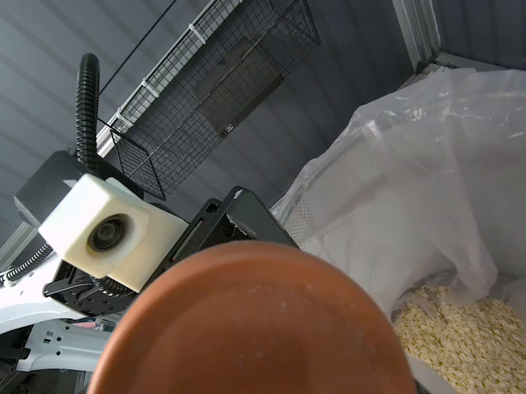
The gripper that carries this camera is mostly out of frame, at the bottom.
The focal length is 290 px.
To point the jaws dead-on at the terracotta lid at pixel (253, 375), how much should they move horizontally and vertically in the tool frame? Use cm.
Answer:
0.1 cm left and 2.4 cm up in the tool frame.
